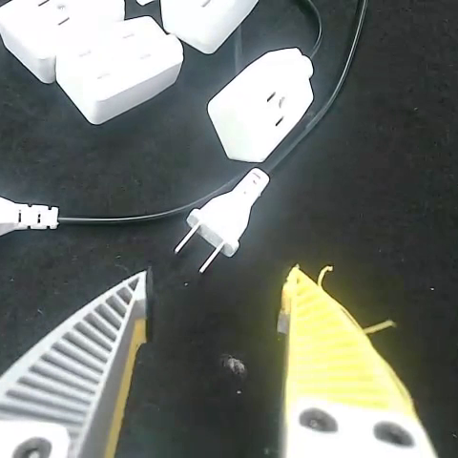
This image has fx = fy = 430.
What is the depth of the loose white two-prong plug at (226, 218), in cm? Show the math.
Actual span ≈ 2.0 cm
Endpoints: (201, 207), (245, 227)
Apparent span = √((245 − 201)² + (227 − 207)²) = 48 px
Depth = focal length × actual span / apparent span = 430 × 2.0 / 48 = 17.9 cm
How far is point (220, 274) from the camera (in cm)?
18.1
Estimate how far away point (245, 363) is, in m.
0.172
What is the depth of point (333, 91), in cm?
22.0
